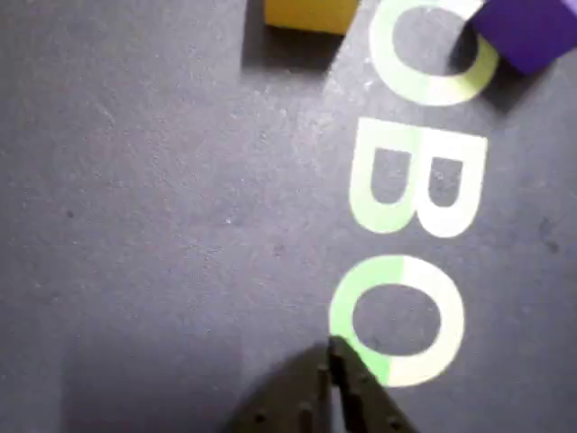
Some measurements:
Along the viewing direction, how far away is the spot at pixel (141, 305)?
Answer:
Around 10.6 cm.
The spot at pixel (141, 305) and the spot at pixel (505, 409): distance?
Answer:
They're about 14.0 cm apart.
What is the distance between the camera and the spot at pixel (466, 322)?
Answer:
Somewhere near 11.6 cm.
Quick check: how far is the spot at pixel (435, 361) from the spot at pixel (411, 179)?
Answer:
Straight line: 6.7 cm.
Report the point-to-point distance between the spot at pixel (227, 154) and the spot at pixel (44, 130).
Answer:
It comes to 5.9 cm.
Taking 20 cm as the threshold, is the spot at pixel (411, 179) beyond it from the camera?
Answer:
Nope.
